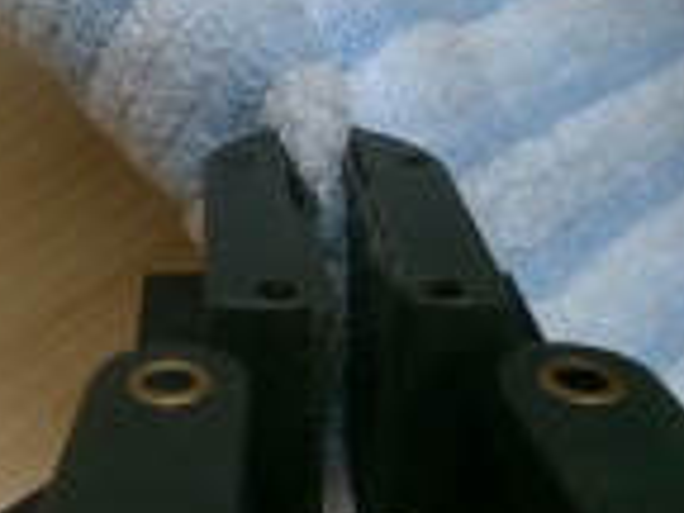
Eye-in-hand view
Query: I want to know how far the surface at (192, 11) is from the camera. Give it in millimetres.
Result: Approximately 115 millimetres
Query: Can you tell how far the surface at (277, 135) is from the camera? Give it in millimetres.
Result: Approximately 114 millimetres
Query: Range to the surface at (45, 467)? Give it in millimetres.
Result: Approximately 158 millimetres
Query: Depth of the surface at (121, 330) from the viewer? Give it in millimetres.
Result: Approximately 174 millimetres
Query: camera to the surface at (102, 268) distance pls
Give it in millimetres.
Result: Approximately 179 millimetres
Query: I need to know: is the surface at (638, 448) over 100 millimetres from the camera? (Y/N)
Result: N
Query: Measure how far the surface at (610, 482) and the surface at (45, 467) are from each other. Give it in millimetres.
Result: Approximately 114 millimetres
